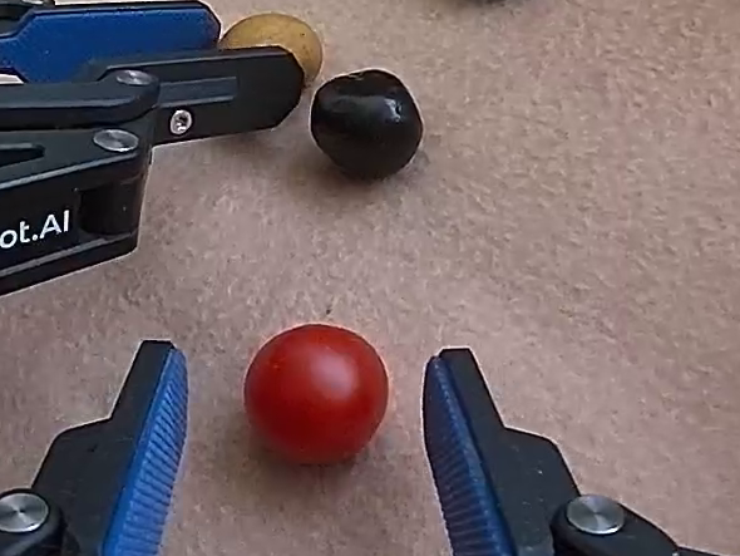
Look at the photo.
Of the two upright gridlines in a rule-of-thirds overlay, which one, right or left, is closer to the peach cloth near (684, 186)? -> Right
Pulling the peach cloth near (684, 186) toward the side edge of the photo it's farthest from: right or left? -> Left
